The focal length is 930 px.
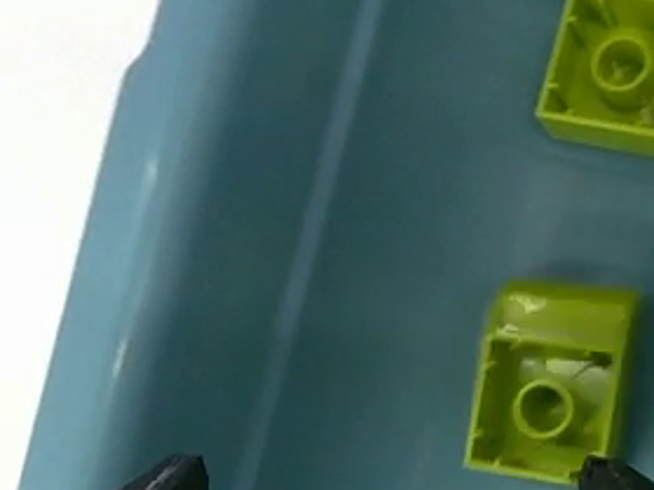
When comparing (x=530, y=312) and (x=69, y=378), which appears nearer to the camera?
(x=69, y=378)

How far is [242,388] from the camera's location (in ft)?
0.640

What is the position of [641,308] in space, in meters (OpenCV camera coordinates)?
(0.074, 0.015, 0.213)

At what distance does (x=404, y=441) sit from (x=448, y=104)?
83 millimetres

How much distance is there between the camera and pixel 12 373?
11.90 inches

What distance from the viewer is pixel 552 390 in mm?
204

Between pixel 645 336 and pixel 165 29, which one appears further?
pixel 645 336

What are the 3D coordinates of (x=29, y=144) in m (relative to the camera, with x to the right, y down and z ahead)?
(-0.097, -0.032, 0.315)

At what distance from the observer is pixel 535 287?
21.2 cm

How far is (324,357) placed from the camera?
0.211 meters

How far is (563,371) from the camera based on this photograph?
0.204 meters

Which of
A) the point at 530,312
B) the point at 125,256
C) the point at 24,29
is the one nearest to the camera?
the point at 125,256

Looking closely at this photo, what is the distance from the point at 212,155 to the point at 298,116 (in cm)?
2.6

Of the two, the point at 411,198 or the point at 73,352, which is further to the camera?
the point at 411,198

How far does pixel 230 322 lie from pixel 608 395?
0.082 meters

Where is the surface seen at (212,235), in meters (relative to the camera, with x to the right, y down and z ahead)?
(-0.022, -0.001, 0.179)

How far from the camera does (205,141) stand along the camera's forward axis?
175 millimetres

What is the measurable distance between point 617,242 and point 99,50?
0.179 metres

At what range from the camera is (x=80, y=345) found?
17.5 centimetres

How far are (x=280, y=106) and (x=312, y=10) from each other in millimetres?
21

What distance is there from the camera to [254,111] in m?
0.183

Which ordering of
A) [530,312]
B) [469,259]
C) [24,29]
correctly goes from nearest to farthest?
[530,312]
[469,259]
[24,29]

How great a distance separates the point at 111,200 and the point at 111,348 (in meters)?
0.028
